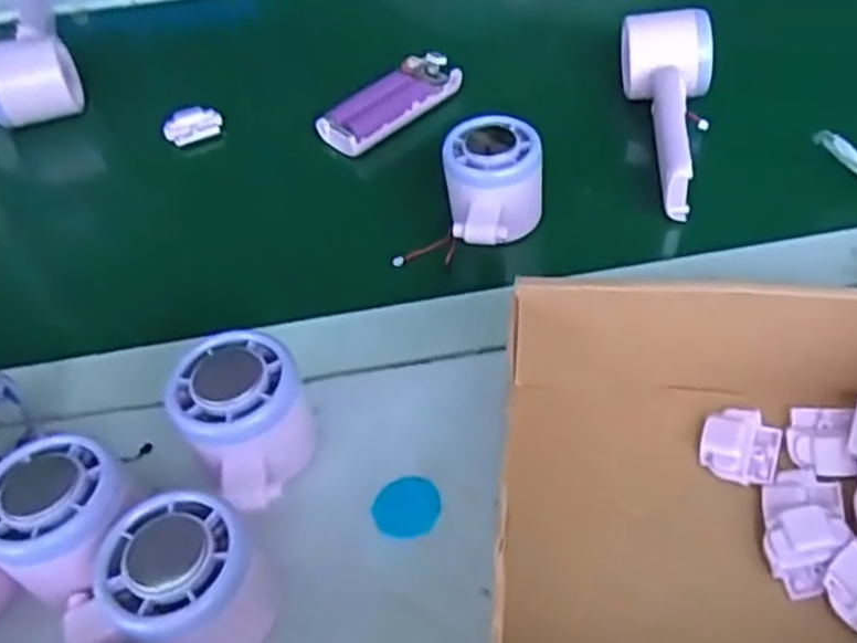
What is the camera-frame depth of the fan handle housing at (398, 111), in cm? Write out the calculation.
Opposite edges: (322, 140), (447, 58)
Physical size across the view ≈ 10.3 cm
Size in the image = √((447 − 322)² + (140 − 58)²) = 149 px
Focal length ≈ 830 px
Distance from the camera = focal length × physical size ÷ size in the image = 830 × 10.3 ÷ 149 = 57.4 cm
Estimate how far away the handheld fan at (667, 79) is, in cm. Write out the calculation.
Opposite edges: (671, 10), (671, 220)
Physical size across the view ≈ 13.1 cm
Size in the image = 220 − 10 = 210 px
Distance from the camera = focal length × physical size ÷ size in the image = 830 × 13.1 ÷ 210 = 51.8 cm
